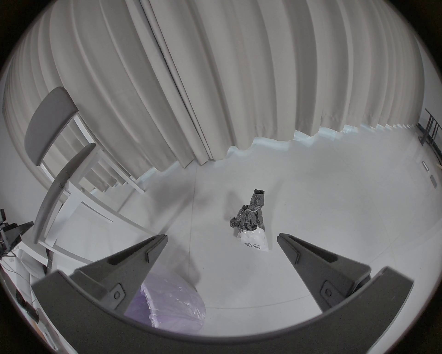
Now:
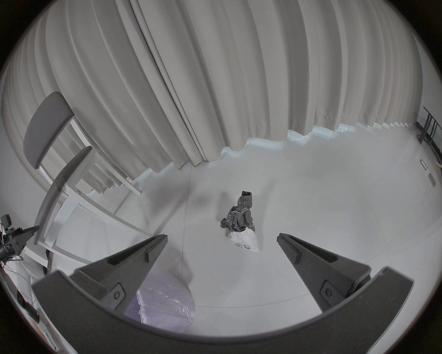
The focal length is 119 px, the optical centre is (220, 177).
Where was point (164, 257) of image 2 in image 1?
[170, 258]
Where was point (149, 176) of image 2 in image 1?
[154, 175]
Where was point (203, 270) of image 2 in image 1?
[211, 271]
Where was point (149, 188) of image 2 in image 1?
[153, 187]
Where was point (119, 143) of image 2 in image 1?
[123, 140]
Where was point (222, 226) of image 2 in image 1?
[231, 225]
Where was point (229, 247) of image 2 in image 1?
[239, 246]
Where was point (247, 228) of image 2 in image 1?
[258, 227]
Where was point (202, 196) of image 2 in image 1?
[209, 195]
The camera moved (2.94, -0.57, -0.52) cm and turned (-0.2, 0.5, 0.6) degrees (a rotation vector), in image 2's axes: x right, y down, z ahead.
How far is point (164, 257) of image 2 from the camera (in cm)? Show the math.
Same point in image 1: (170, 258)
Lens distortion: too large to triangulate
Depth ~ 40.4 cm
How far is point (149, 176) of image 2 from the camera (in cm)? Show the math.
Same point in image 1: (154, 175)
Lens distortion: too large to triangulate
Depth ~ 79.7 cm
